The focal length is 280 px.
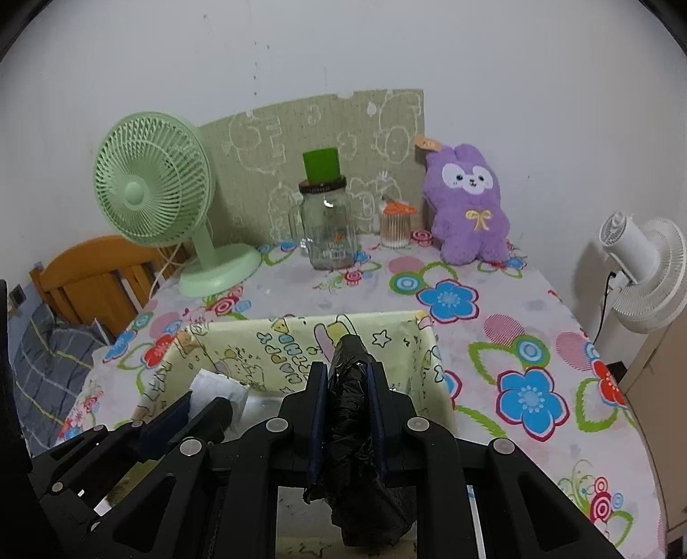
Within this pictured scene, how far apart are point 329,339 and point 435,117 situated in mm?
455

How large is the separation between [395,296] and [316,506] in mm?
272

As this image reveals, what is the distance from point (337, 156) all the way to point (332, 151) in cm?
1.1

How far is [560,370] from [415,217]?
396 mm

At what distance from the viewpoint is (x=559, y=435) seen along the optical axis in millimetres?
163

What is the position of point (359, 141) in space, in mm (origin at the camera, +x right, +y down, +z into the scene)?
(28, -256, 472)

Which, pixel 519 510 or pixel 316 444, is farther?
pixel 316 444

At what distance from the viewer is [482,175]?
0.41 metres

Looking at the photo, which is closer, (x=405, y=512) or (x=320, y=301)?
(x=405, y=512)

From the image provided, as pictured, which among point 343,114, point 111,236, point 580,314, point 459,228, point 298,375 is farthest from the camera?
point 580,314

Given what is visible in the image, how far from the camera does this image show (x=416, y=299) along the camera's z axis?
14.10 inches

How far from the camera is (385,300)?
36.5 cm

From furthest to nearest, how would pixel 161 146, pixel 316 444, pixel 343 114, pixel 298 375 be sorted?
pixel 343 114
pixel 161 146
pixel 298 375
pixel 316 444

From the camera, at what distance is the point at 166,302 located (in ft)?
1.45

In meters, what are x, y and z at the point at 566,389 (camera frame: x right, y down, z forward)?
(0.225, 0.105, 0.198)

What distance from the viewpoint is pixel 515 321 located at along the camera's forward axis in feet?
0.97

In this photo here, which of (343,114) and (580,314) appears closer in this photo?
(343,114)

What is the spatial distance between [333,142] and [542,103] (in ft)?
1.46

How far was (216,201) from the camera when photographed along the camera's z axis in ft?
1.78

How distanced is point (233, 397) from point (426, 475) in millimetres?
134

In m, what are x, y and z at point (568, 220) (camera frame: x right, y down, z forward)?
(0.536, -0.154, 0.499)

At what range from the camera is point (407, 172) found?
19.51 inches

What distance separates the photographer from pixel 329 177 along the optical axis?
1.265 ft
